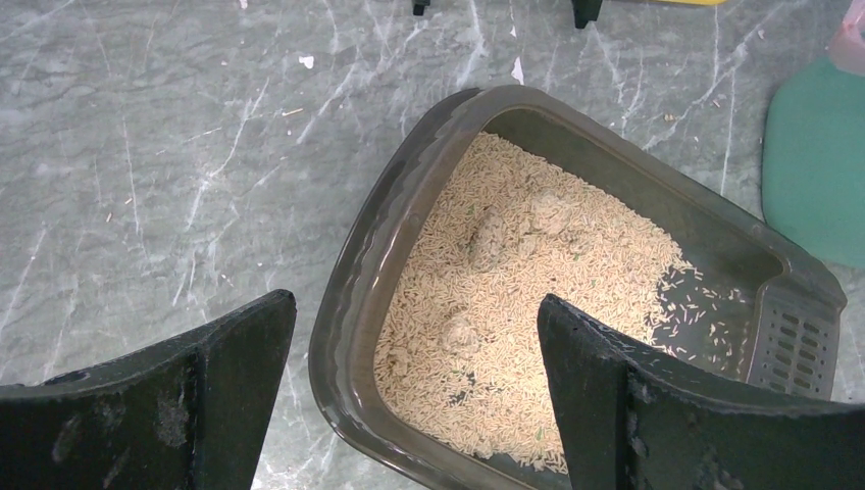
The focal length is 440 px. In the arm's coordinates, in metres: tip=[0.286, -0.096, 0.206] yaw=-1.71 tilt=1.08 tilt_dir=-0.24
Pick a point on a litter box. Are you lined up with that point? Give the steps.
Litter box: pixel (761, 341)
Going straight down, the gripper lands at: (391, 309)
Gap right in the image ~ 0.266 m
Gap up in the image ~ -0.017 m
Image right, in the arm's axes = (cos(yaw), sin(yaw)) = (cos(-1.71), sin(-1.71)) = (-0.139, -0.990)
Image up, in the arm's axes = (-sin(yaw), cos(yaw)) = (0.990, -0.139)
Move = gap right * image right + gap up * image up = 0.266 * (-0.139, -0.990) + (-0.017) * (0.990, -0.139) = (-0.054, -0.261) m
Goal = tip + move = (0.286, -0.096) + (-0.054, -0.261) = (0.232, -0.357) m
Distance to move = sqrt((-0.054)**2 + (-0.261)**2) = 0.267 m
Lined up (within 0.02 m)? 0.267 >= 0.02, so no
